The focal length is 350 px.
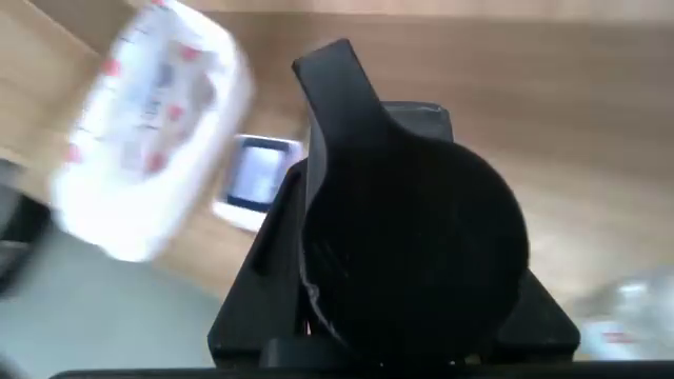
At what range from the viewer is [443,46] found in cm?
46.6

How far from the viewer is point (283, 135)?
486 millimetres

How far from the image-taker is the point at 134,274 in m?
1.387

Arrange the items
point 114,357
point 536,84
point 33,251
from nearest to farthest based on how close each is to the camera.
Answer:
1. point 536,84
2. point 114,357
3. point 33,251

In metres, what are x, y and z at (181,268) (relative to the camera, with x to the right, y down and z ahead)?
(-0.198, 0.103, 0.442)

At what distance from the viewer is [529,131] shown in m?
0.379

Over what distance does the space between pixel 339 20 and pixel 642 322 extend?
1.727 ft

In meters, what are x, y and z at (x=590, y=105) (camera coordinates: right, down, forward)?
(0.273, -0.090, 0.369)

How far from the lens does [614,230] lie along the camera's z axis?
1.032 feet

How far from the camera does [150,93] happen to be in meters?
0.540

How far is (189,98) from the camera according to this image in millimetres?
571

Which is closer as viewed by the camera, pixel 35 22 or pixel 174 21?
pixel 174 21

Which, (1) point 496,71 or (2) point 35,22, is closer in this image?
(1) point 496,71

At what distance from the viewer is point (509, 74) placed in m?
0.417

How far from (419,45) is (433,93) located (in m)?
0.088

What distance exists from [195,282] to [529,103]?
17.75 inches

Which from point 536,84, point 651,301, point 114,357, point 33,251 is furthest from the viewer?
point 33,251

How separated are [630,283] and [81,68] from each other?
994mm

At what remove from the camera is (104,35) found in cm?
74.6

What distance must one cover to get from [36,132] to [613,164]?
967 millimetres

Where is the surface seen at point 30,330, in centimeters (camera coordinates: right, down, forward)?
(-124.9, 57.6, 140.1)

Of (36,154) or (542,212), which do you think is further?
(36,154)

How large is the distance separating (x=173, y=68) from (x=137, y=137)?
12.3cm
